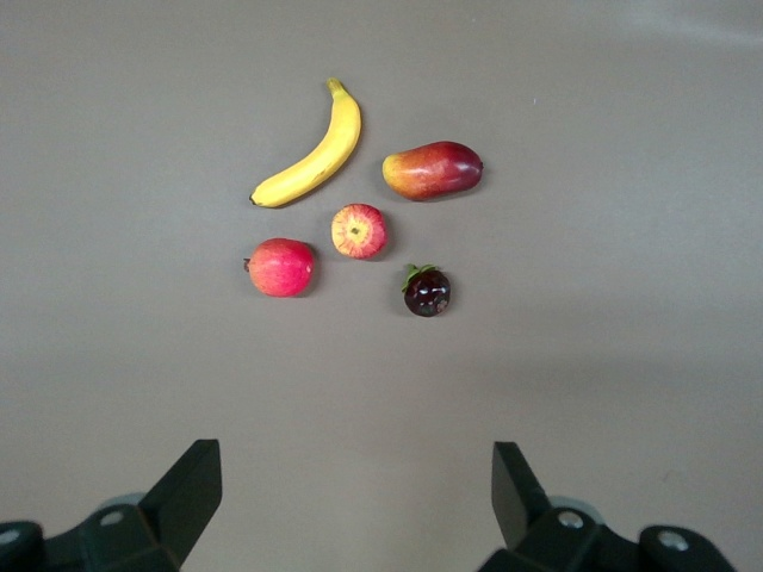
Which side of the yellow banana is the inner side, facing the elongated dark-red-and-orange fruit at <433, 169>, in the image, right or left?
right
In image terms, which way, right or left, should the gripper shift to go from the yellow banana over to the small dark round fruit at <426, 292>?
right
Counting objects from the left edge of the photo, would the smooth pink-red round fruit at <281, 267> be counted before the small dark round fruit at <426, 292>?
yes
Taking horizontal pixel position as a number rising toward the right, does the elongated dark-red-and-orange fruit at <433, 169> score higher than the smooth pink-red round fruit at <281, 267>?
yes
